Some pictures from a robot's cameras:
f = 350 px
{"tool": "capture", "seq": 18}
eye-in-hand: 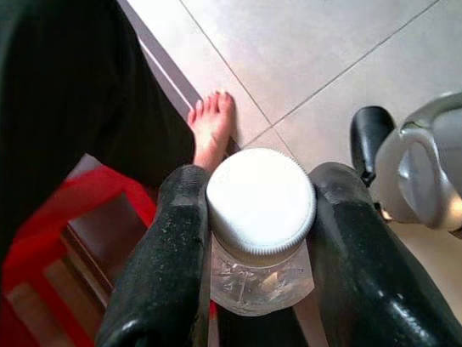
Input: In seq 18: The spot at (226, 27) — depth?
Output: 66cm
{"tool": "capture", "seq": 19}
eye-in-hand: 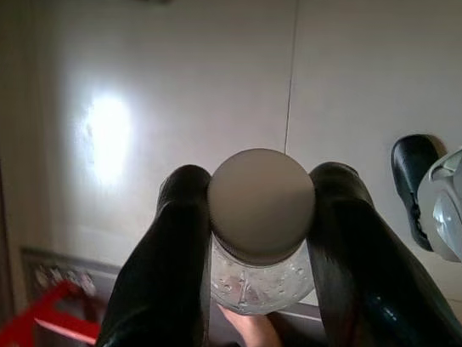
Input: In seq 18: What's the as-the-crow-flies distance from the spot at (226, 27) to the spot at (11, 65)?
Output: 53cm
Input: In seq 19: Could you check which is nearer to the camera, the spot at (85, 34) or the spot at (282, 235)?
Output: the spot at (282, 235)
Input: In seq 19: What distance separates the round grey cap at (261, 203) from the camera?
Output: 8cm
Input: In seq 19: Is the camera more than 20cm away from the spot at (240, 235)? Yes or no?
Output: no
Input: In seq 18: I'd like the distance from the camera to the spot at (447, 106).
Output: 26cm
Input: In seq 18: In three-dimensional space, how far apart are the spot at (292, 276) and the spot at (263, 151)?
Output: 5cm
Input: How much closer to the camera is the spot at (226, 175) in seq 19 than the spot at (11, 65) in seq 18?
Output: 10cm
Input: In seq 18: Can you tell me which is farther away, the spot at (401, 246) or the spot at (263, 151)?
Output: the spot at (263, 151)
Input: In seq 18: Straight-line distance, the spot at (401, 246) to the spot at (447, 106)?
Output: 24cm
